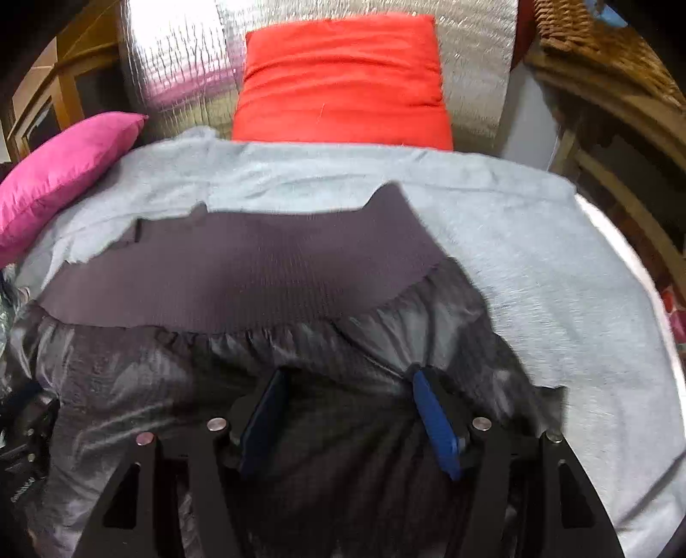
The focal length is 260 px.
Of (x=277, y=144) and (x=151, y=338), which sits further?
(x=277, y=144)

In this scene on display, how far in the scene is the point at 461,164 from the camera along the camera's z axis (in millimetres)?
277

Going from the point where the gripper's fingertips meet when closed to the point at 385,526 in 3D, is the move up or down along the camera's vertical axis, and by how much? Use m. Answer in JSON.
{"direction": "down", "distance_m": 0.035}

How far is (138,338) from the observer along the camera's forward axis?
4.42 inches

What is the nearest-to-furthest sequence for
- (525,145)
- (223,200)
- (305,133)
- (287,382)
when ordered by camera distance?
(287,382) → (223,200) → (305,133) → (525,145)

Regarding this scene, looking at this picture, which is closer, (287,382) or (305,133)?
(287,382)

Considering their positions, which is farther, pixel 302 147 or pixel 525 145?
pixel 525 145

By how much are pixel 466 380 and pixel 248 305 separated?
11.2 cm

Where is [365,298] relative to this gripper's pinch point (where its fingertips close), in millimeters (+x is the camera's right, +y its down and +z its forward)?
(7, -37, 4)

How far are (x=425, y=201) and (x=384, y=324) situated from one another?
159mm

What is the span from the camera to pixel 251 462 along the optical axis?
63mm

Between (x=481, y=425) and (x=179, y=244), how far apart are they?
212 millimetres

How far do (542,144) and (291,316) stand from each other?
0.819 metres

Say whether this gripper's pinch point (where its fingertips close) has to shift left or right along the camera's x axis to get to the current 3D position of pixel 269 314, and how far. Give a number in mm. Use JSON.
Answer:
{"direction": "left", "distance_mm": 41}

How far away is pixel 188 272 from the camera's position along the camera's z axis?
14.7cm

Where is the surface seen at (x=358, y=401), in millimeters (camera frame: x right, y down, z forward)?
(4, 46, 114)

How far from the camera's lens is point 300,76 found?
33.0cm

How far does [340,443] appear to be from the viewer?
9.4cm

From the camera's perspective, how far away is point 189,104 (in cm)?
45.5

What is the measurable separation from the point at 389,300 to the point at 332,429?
6.7 centimetres

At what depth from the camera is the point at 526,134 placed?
49.5 cm

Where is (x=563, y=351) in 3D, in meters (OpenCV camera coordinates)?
(0.143, 0.034, 0.131)

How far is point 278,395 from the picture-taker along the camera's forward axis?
0.095m

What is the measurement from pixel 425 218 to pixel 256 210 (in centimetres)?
15.6

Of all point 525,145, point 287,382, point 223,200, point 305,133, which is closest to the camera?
point 287,382

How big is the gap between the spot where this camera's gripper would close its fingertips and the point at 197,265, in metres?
0.116

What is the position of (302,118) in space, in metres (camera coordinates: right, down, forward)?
(-0.072, -0.279, 0.334)
